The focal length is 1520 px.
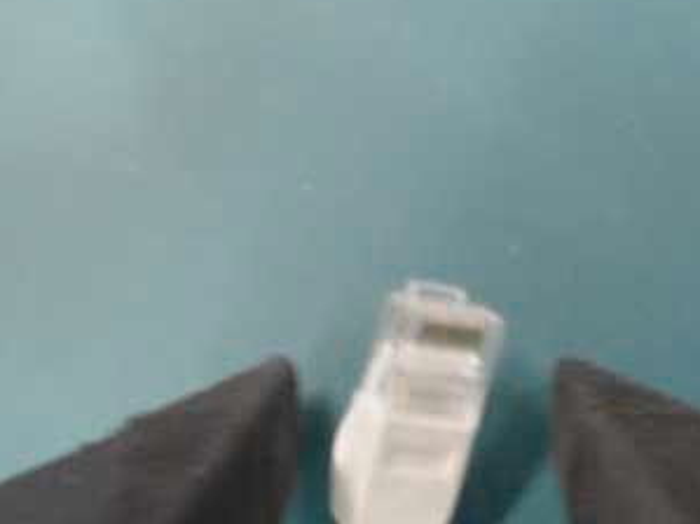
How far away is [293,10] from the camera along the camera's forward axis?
167mm

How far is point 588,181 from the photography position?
16.0 cm

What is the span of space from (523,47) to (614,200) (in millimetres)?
19

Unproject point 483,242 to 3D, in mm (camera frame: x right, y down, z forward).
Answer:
(14, -2, 159)

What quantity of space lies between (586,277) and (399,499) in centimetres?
3.0

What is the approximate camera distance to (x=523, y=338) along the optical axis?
15.7 cm

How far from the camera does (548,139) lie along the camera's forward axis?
16.1 centimetres

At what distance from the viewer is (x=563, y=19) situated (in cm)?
16.4

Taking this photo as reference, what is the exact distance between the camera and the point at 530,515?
153mm

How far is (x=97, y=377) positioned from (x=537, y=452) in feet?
0.152

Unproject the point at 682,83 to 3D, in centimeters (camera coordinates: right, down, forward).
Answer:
(3.5, -1.9, 16.1)

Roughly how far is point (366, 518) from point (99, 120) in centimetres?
5.1

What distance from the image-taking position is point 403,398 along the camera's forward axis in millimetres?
154

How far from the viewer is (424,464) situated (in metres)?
0.156

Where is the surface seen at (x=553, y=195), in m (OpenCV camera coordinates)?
(0.021, -0.007, 0.160)

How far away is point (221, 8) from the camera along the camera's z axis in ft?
0.550
